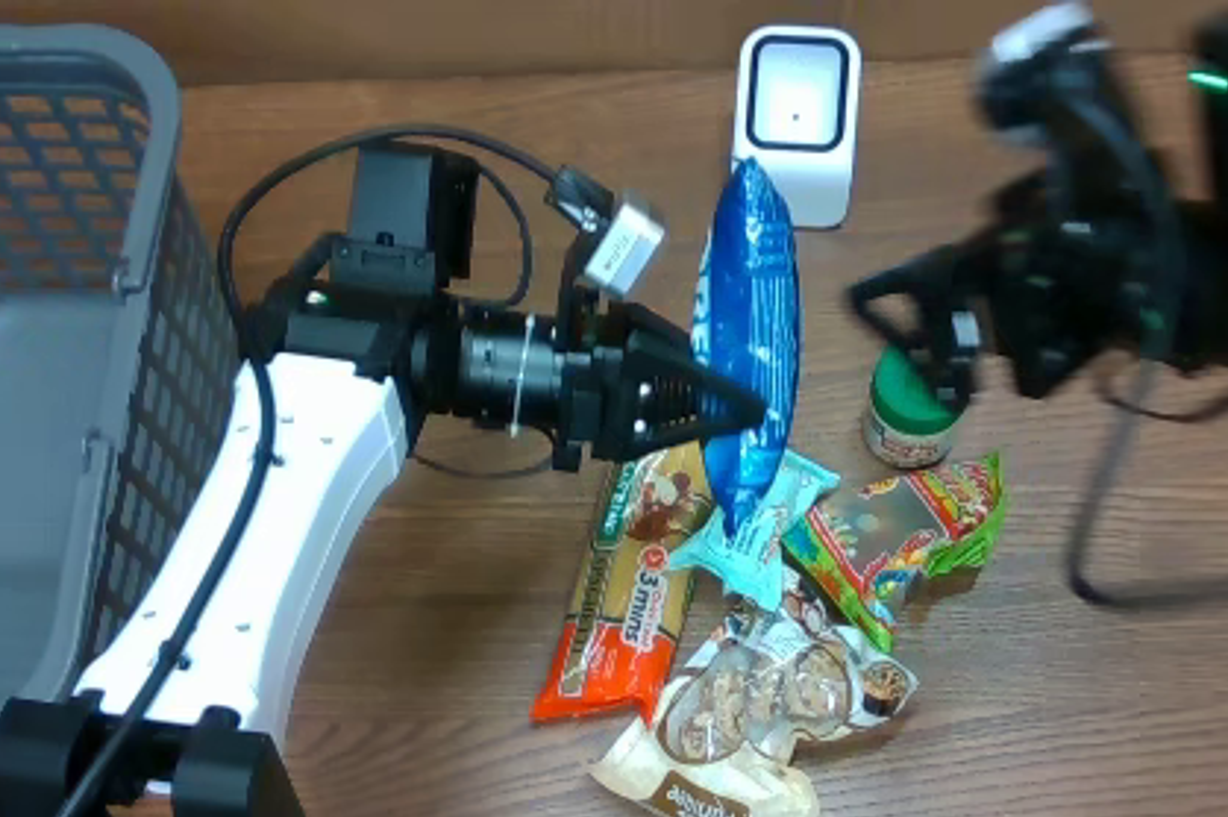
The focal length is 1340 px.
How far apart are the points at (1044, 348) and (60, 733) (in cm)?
38.5
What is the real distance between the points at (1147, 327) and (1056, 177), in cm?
12.6
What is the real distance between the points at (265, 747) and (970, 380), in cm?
30.8
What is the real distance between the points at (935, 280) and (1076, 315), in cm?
5.9
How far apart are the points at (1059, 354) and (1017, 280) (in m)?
0.04
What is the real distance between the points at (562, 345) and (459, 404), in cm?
6.9
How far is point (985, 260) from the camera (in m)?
0.52
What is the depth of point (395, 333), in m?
0.56
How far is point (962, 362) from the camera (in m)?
0.54
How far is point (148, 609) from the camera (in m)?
0.47
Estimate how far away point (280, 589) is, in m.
0.49
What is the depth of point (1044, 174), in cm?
60.0
